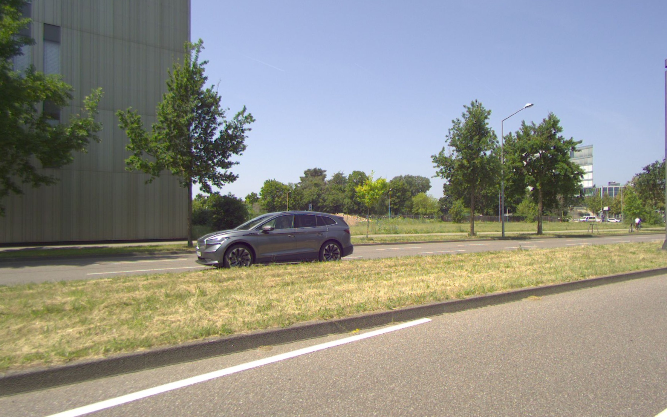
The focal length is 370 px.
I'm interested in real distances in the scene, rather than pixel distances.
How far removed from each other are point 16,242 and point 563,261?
83.7ft

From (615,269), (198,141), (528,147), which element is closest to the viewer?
(615,269)

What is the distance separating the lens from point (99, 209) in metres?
22.2

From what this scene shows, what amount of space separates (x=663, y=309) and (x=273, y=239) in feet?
26.8

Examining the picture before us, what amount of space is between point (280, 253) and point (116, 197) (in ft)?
56.4

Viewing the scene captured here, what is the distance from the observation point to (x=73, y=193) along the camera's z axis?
2158 centimetres

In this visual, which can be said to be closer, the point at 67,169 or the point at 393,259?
the point at 393,259

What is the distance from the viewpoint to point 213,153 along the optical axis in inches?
734

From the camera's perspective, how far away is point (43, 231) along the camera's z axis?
2085 centimetres

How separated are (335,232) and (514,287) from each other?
5.58 m

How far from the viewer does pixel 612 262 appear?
9.56 m

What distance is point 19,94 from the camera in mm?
13297

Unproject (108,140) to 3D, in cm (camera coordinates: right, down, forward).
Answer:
(-1351, -393, 2249)

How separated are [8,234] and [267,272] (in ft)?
66.6

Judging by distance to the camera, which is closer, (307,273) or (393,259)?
(307,273)

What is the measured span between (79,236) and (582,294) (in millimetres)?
24406

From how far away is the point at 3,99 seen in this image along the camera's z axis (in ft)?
42.4

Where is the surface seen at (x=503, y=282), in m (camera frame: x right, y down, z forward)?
(3.07, 1.30, 6.68)

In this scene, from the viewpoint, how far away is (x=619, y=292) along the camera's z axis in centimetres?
692

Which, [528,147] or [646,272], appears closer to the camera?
[646,272]

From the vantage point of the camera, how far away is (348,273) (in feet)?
25.2

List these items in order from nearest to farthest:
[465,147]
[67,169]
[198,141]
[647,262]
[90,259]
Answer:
[647,262] < [90,259] < [198,141] < [67,169] < [465,147]

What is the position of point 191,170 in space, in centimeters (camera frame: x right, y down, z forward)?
(-685, -174, 1804)
